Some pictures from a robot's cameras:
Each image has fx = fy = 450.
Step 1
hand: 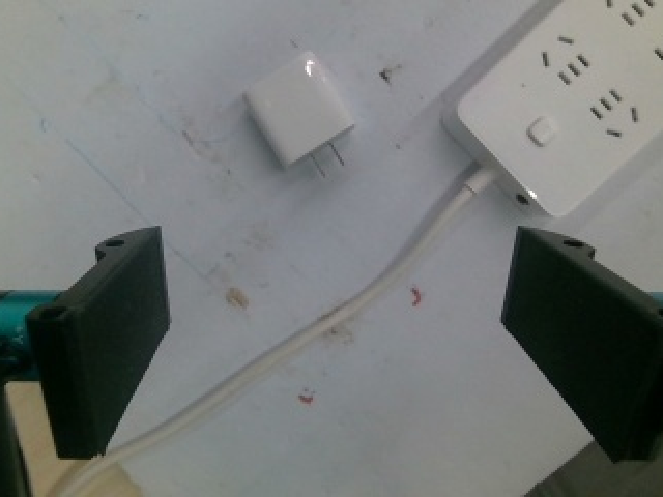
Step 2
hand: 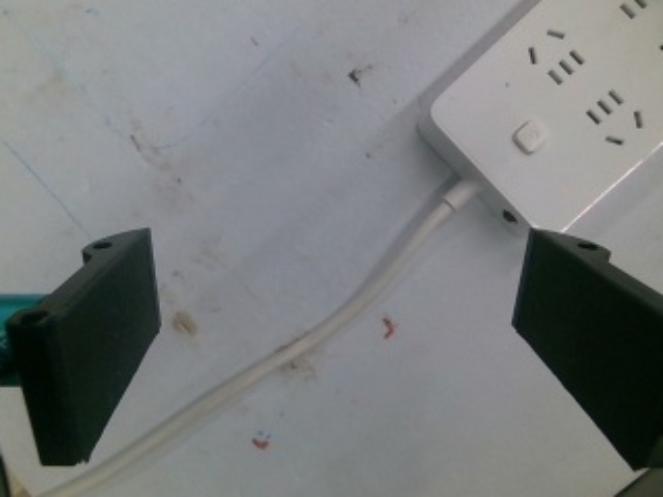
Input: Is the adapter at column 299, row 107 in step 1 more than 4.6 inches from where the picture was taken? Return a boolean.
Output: True
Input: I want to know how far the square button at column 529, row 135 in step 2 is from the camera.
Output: Close to 8.3 inches.
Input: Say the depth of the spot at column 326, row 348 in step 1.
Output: Depth: 11.3 inches.
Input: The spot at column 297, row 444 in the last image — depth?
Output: 9.7 inches.
